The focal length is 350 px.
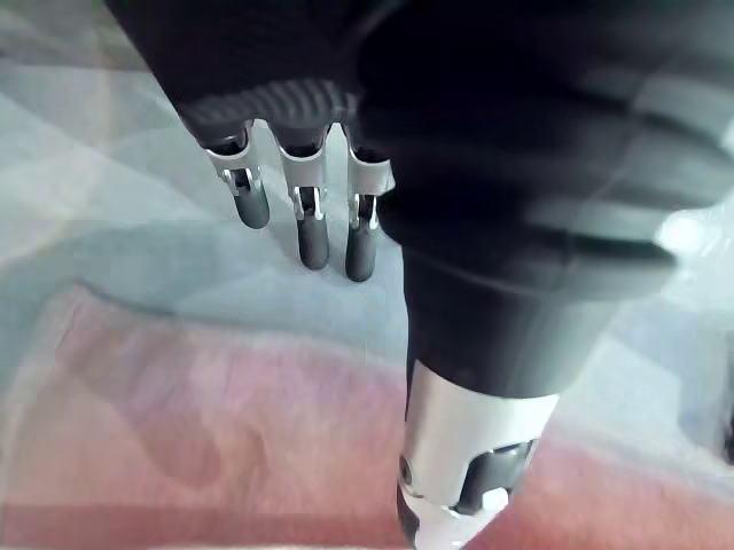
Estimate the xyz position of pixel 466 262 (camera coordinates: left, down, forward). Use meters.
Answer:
(-0.013, -0.003, 0.049)

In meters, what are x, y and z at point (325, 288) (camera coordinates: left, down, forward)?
(0.021, 0.001, 0.143)

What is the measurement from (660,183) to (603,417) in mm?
118

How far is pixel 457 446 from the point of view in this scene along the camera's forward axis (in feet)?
0.211

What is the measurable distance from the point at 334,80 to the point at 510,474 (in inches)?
3.06

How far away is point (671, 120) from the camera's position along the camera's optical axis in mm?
43

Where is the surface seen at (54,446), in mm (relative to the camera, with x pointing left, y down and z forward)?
(112, 56, 118)

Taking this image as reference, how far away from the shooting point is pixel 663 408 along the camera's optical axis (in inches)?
5.26

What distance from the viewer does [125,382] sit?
12.6cm

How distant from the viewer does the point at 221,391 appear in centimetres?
12.7

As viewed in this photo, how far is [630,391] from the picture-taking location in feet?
0.441

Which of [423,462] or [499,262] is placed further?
[423,462]

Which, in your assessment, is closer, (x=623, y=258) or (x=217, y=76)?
(x=623, y=258)

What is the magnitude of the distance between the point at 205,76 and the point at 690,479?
198 millimetres

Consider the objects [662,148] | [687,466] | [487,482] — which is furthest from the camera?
[687,466]

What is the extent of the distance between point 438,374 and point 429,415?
0.035 feet

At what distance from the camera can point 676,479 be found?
12.6 cm

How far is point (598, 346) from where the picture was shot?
0.138m

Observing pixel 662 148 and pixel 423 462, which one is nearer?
pixel 662 148

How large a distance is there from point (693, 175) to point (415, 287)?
0.040m

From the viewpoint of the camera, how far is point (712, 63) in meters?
0.041

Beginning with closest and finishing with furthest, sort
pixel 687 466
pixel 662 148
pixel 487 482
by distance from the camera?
pixel 662 148
pixel 487 482
pixel 687 466

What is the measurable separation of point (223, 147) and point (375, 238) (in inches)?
2.48
